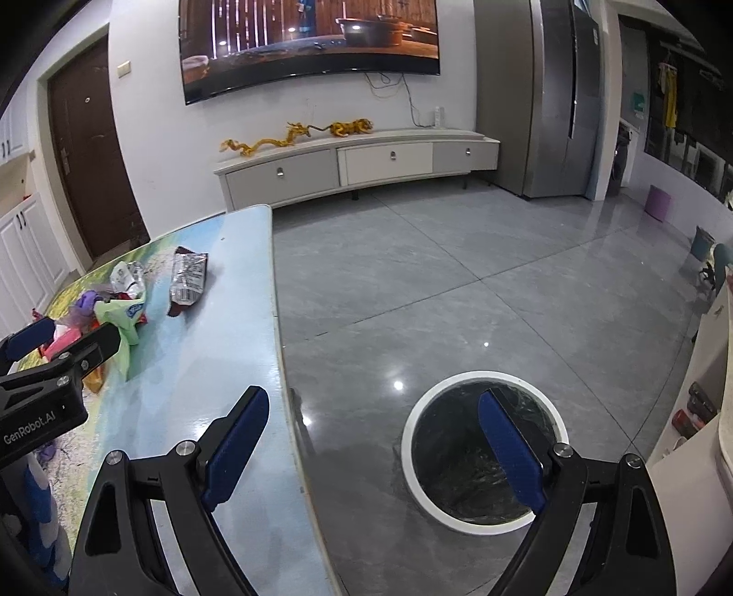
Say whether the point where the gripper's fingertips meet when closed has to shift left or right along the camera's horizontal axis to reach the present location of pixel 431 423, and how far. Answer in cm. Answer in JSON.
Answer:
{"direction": "right", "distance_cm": 9.2}

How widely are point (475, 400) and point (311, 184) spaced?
134.2 centimetres

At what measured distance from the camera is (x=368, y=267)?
1.144 meters

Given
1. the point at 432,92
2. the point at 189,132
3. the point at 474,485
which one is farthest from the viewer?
the point at 432,92

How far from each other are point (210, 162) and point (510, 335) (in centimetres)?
172.4

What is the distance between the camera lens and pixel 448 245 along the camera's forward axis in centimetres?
130.2

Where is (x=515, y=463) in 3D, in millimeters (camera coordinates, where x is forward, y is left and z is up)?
(75, -47, -49)

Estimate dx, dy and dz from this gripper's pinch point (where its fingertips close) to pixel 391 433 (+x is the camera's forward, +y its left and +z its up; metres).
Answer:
(0.487, -0.041, -0.244)

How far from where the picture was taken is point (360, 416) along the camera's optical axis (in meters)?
0.649

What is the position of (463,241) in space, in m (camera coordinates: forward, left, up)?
(1.339, -0.454, 0.356)

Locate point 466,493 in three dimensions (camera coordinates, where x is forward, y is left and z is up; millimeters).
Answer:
(432, -176, -338)

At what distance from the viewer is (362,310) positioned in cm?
94.4

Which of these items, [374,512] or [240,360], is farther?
[374,512]

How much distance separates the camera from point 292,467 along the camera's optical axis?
140 millimetres

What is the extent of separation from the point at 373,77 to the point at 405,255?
3.921 feet

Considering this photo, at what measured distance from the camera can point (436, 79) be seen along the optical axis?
4.620 feet

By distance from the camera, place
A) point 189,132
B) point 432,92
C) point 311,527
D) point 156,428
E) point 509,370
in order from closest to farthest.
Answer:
point 311,527 → point 156,428 → point 509,370 → point 189,132 → point 432,92

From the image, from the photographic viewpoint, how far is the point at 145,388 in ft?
0.559

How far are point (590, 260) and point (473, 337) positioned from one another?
45.16 inches

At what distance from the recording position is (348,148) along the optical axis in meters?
1.311

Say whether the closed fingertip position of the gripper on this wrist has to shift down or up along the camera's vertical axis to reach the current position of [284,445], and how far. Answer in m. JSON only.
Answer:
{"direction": "down", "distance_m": 0.043}

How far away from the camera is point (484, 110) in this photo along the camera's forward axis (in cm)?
158.4

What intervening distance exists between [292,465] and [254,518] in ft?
0.133

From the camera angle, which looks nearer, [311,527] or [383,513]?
[311,527]

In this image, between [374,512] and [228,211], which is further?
[228,211]

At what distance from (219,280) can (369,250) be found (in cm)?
101.1

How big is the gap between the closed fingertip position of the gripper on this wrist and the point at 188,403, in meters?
0.142
